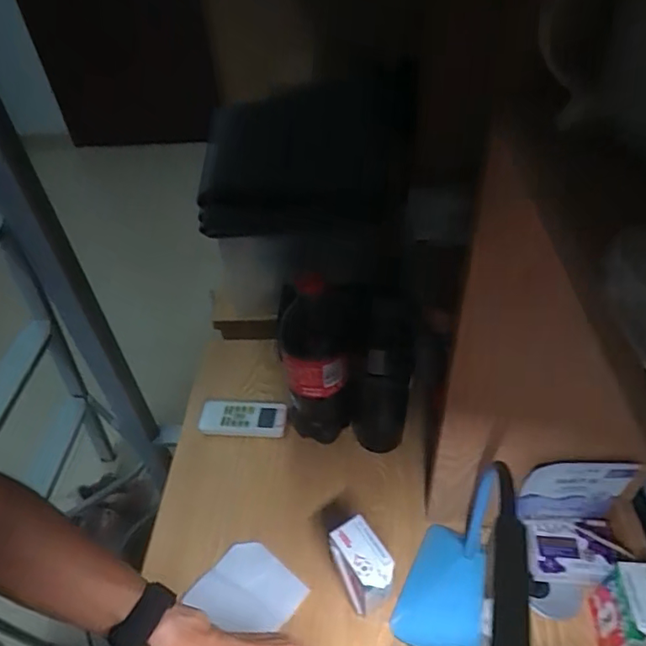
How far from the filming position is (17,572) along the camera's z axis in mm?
422

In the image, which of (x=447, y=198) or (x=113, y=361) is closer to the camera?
(x=447, y=198)

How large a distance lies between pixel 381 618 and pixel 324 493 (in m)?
0.177

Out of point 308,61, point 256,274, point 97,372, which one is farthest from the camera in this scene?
point 97,372

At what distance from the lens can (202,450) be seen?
788mm

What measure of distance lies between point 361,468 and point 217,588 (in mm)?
240

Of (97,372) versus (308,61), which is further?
(97,372)

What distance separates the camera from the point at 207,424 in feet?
2.634

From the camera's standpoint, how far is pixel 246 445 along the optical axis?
2.582 feet

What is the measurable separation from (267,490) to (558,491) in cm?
37.9

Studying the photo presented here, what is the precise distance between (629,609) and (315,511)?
0.372m

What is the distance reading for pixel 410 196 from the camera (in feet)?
2.038

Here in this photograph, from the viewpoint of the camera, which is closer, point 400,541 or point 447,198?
point 447,198

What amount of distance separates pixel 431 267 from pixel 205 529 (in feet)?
1.590

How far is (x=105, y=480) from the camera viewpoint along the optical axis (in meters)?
1.516

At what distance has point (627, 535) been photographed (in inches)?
24.72

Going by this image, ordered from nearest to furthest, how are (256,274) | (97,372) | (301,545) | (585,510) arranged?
(585,510) < (301,545) < (256,274) < (97,372)

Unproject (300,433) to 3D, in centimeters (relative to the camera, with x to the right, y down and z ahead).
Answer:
(-3.3, 16.3, 77.9)

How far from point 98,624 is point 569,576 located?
0.496 metres

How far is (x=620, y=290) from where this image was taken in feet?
0.563

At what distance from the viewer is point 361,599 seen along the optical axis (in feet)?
1.981

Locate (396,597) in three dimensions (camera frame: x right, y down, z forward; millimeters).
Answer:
(86, 321, 618)

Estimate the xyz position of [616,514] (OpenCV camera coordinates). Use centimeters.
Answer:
(35.3, 22.9, 63.3)
